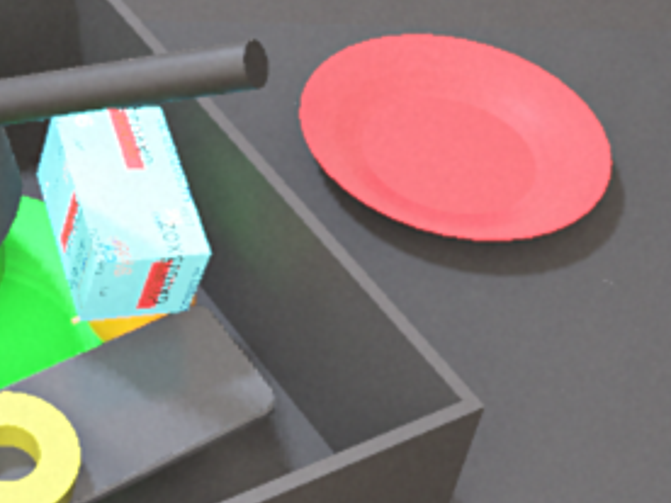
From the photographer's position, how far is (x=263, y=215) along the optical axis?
2.983 ft

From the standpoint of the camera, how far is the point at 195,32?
1.177m

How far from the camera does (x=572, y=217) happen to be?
1067 mm

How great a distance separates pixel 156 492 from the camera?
88.1cm

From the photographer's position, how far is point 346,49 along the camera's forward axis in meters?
1.152

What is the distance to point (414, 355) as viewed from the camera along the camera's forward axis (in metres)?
0.829

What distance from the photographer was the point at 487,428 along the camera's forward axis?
96.0 cm
